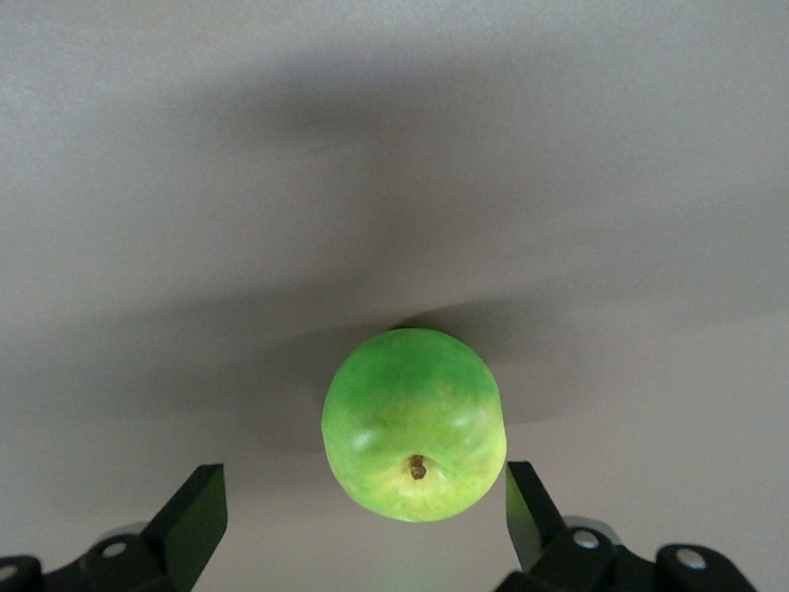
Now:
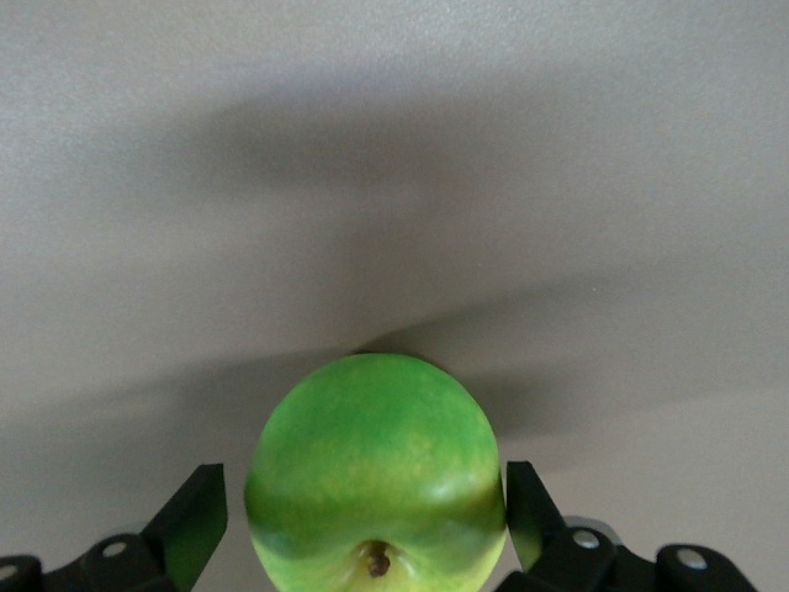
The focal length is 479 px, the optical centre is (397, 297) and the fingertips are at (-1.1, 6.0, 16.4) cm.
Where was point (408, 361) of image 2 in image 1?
[433, 334]
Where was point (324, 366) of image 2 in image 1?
[374, 338]
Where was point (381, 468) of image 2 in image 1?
[419, 404]
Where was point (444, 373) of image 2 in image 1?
[459, 341]
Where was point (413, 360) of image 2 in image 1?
[436, 333]
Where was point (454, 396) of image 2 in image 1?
[466, 357]
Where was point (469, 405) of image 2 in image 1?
[477, 363]
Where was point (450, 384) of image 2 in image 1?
[463, 348]
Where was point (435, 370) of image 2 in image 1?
[452, 339]
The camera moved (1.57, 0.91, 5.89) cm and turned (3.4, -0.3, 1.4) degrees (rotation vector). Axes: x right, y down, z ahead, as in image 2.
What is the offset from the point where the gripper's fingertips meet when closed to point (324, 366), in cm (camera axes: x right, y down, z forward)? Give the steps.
Same point in image 1: (374, 338)
Lens distortion: small
With the camera's turn undone = (374, 338) rotated by (-3.4, 0.3, -1.4) degrees = (378, 367)
Shift in x = 378 − 324 = 54 px
Pixels from centre = 378 − 397 = -19 px
Depth = (focal length × move right − pixels from centre × move ahead) / shift = (479 × 1.57 − (-19) × 5.89) / 54 = (752.03 − (-111.91)) / 54 = 863.94 / 54 = 16.0 cm
Right of the camera = (x − centre x) × depth / focal length = (324 − 397) × 16.0 / 479 = -2.4 cm
Down from the camera = (y − centre y) × depth / focal length = (366 − 297) × 16.0 / 479 = 2.3 cm
From the fingertips = (right, down, depth) − fingertips = (-2.4, 2.3, 16.0) − (-1.1, 6.0, 16.4) = (-1.3, -3.7, -0.4) cm
Would the fingertips close on that exact spot? no
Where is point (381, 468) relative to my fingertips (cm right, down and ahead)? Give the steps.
Same point in image 1: (419, 404)
Lens distortion: small
With the camera's turn undone = (419, 404) rotated by (-3.4, 0.3, -1.4) degrees = (425, 434)
Shift in x = 425 − 381 = 44 px
Pixels from centre = 425 − 397 = 28 px
Depth = (focal length × move right − pixels from centre × move ahead) / shift = (479 × 1.57 − 28 × 5.89) / 44 = (752.03 − 164.92) / 44 = 587.11 / 44 = 13.3 cm
Right of the camera = (x − centre x) × depth / focal length = (381 − 397) × 13.3 / 479 = -0.4 cm
Down from the camera = (y − centre y) × depth / focal length = (468 − 297) × 13.3 / 479 = 4.7 cm
From the fingertips = (right, down, depth) − fingertips = (-0.4, 4.7, 13.3) − (-1.1, 6.0, 16.4) = (0.7, -1.3, -3.1) cm
Would the fingertips close on that exact spot? maybe
